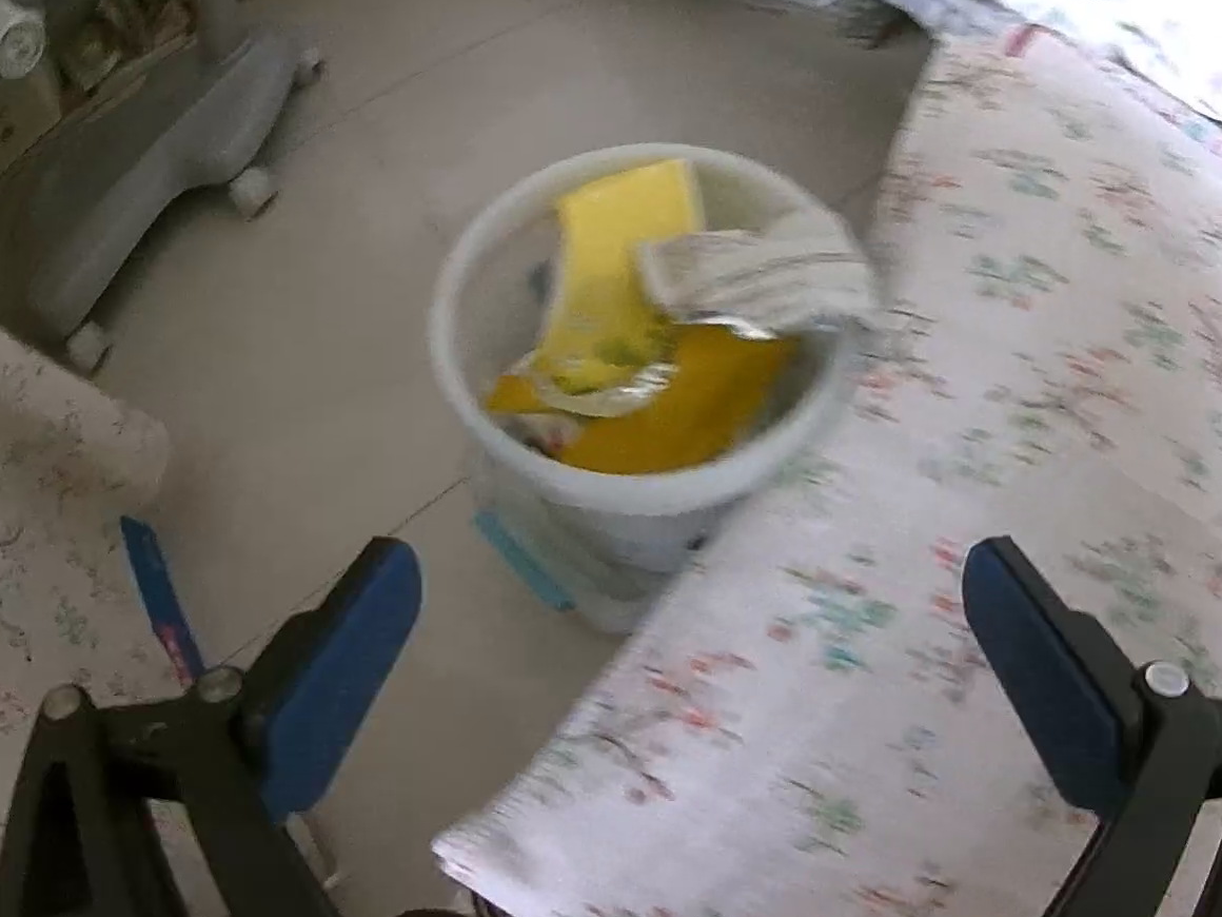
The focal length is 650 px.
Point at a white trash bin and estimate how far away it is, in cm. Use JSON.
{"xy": [456, 292], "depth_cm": 27.1}
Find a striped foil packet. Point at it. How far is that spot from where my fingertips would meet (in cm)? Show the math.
Where the fingertips would meet: pixel (689, 533), depth: about 13.1 cm
Striped foil packet: pixel (770, 271), depth: about 24.9 cm
Forward = object depth - fingertip depth = 24.9 - 13.1 = 11.8 cm
Right of the fingertips: about 3.1 cm
Down from the fingertips: about -7.1 cm
Straight-line distance = sqrt(forward^2 + right^2 + down^2) = sqrt(11.8^2 + 3.1^2 + (-7.1)^2) = 14.1 cm
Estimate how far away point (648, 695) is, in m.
0.190
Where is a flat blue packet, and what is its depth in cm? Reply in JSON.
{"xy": [157, 598], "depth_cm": 41.4}
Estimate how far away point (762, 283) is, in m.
0.248
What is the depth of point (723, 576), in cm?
21.4
